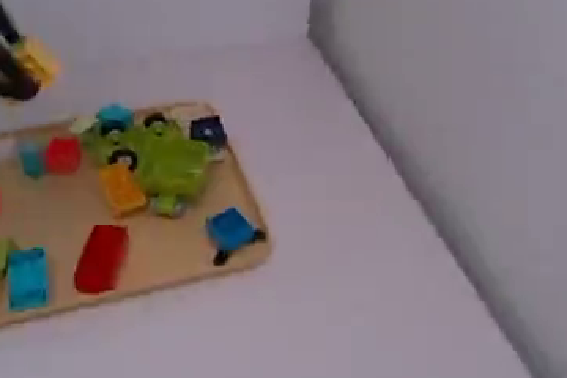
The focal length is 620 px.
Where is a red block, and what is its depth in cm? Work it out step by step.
Position in the image: (106, 248)
Edges: (91, 292), (112, 225)
Size in pixels = √((112 - 91)² + (292 - 225)²) = 70 px
Actual size ≈ 6.6 cm
Distance from the camera = focal length · actual size / size in pixels = 620 · 6.6 / 70 = 58.5 cm
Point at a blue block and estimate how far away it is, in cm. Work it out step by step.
Position in the image: (29, 263)
Edges: (9, 281), (48, 277)
Size in pixels = √((48 - 9)² + (281 - 277)²) = 39 px
Actual size ≈ 3.3 cm
Distance from the camera = focal length · actual size / size in pixels = 620 · 3.3 / 39 = 52.5 cm
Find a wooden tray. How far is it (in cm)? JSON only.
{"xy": [52, 211], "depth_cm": 62.4}
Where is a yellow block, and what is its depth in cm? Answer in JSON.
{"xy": [123, 192], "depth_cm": 62.3}
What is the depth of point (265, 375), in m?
0.499
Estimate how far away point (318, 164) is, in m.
0.700
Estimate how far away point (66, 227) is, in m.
0.610
